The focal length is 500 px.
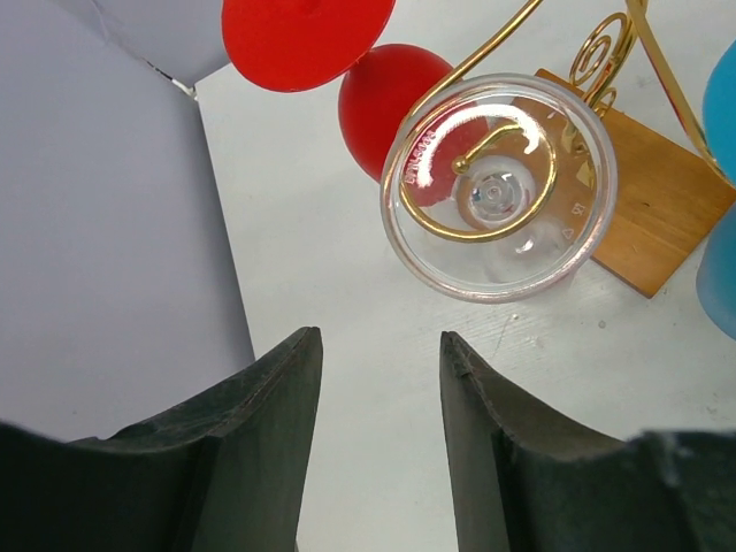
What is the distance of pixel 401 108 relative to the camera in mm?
249

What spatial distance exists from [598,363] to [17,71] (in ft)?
1.894

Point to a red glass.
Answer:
(308, 33)

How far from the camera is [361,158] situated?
0.279m

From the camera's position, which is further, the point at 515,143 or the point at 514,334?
the point at 514,334

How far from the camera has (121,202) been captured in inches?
20.12

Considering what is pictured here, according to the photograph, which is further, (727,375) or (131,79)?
(131,79)

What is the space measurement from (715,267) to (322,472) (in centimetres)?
42.9

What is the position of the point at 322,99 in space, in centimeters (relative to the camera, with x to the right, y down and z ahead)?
(-5.3, -21.0, 59.7)

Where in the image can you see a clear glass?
(497,190)

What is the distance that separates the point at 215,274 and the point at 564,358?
0.404 meters

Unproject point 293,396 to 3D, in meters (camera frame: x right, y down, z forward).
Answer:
(-0.016, 0.026, 0.110)

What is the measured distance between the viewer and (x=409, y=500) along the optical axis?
48.4cm

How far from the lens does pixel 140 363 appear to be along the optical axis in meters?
0.457

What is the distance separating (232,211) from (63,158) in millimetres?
196

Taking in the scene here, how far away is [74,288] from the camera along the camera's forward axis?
1.397 feet

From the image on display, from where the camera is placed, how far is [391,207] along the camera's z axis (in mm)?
161

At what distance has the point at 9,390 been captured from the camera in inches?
13.77

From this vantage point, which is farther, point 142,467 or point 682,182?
point 682,182
